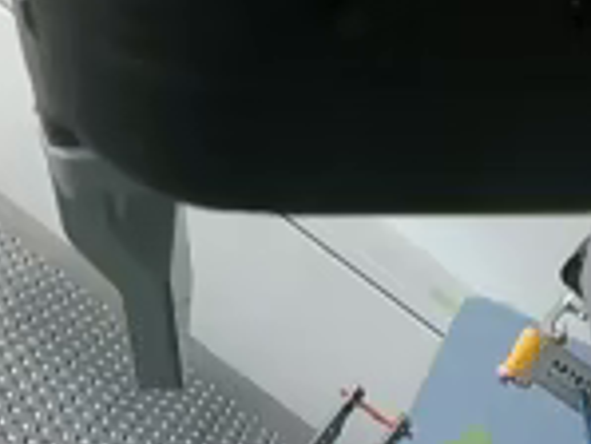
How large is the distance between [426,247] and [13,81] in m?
0.54

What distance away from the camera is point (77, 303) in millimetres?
864

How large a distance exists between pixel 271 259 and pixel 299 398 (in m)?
0.17

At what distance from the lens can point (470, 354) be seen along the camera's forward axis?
1313 mm

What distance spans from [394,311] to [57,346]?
0.65 metres

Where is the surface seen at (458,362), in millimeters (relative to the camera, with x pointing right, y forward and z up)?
(177, 1300, -153)

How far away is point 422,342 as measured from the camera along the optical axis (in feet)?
4.51

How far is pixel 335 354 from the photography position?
4.570 feet

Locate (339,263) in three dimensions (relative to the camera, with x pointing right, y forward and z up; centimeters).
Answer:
(5.0, 138.0, -4.8)

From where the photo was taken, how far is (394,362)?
138.3cm

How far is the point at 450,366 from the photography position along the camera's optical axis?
1294mm

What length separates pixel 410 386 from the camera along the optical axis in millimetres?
1384

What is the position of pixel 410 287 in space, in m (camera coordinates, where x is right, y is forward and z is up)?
(0.137, 1.428, -0.078)

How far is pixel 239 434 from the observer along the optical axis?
0.85 m

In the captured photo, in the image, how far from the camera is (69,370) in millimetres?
763
